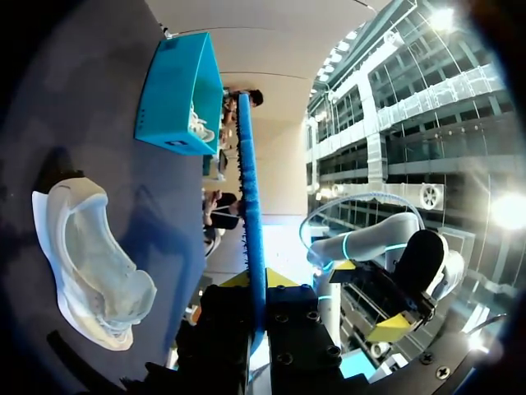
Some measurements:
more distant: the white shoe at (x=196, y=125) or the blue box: The white shoe
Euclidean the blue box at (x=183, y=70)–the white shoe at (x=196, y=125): 20.6 cm
